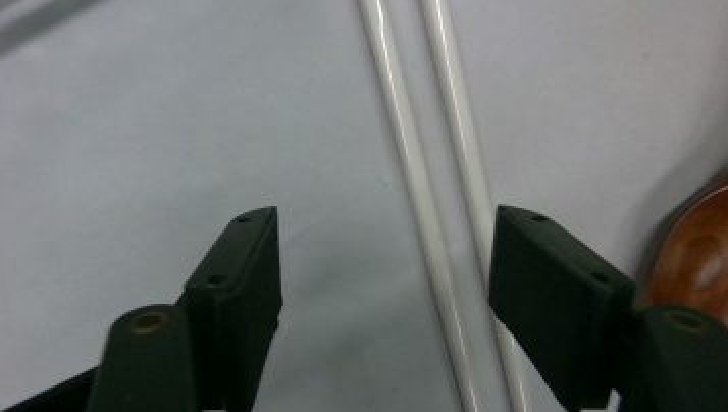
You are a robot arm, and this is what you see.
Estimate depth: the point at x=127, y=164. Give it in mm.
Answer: Approximately 125 millimetres
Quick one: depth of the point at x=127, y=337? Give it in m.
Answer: Approximately 0.060 metres
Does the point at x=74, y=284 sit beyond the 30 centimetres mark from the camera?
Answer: No
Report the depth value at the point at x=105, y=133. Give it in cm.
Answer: Approximately 12.5 centimetres
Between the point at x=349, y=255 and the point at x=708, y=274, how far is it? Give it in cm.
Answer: Approximately 9.7 centimetres
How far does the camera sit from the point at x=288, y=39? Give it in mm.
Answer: Approximately 131 millimetres
